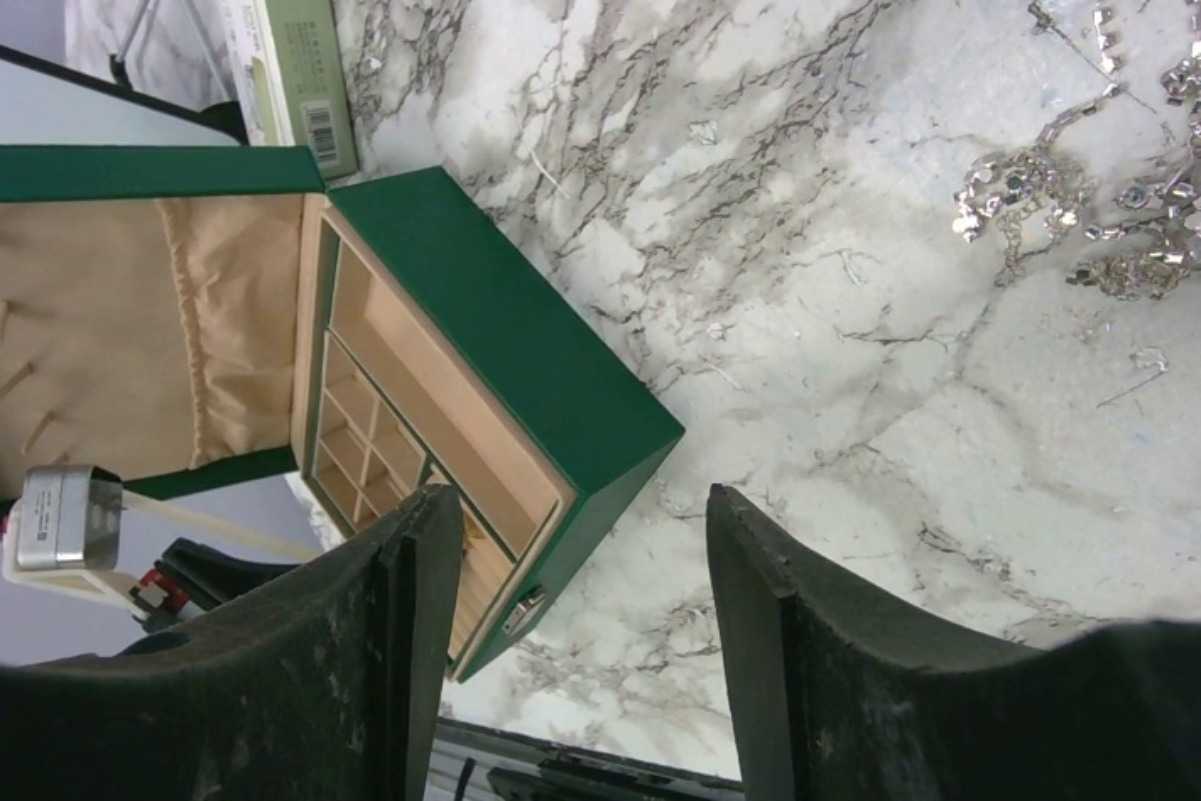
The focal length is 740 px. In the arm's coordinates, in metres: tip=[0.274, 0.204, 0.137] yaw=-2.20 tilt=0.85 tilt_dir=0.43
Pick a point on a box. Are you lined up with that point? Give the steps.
Box: at (288, 68)
Spot straight below the gripper: (872, 335)
Gap right in the image ≈ -0.287 m
Gap up in the image ≈ 0.068 m
Image right, in the arm's axes = (cos(yaw), sin(yaw)) = (cos(-2.20), sin(-2.20)) = (-0.589, -0.808)
Image up, in the arm's axes = (-sin(yaw), cos(yaw)) = (0.808, -0.589)
Move = gap right * image right + gap up * image up = -0.287 * (-0.589, -0.808) + 0.068 * (0.808, -0.589) = (0.224, 0.192) m
Target = tip + move = (0.274, 0.204) + (0.224, 0.192) = (0.498, 0.396) m
Length of the move = sqrt(0.224^2 + 0.192^2) = 0.295 m
Lined up (within 0.02 m)? 0.295 >= 0.02, so no
